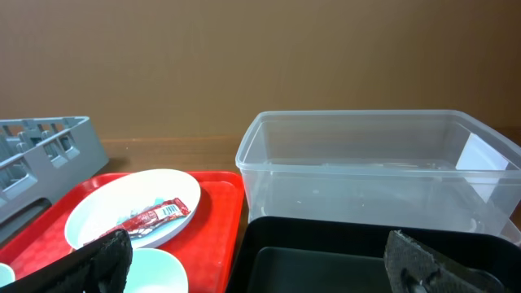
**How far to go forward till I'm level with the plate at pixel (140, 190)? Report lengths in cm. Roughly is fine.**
29 centimetres

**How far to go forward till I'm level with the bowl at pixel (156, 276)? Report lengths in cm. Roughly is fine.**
11 centimetres

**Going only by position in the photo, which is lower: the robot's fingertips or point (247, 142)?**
the robot's fingertips

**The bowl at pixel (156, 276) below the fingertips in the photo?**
yes

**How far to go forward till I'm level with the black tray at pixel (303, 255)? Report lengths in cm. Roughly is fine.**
15 centimetres

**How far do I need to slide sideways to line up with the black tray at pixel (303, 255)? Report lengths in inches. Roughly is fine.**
2 inches right

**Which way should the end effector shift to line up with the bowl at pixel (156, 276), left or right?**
left

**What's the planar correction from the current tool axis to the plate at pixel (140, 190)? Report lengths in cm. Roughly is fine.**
20 centimetres left; 18 centimetres down

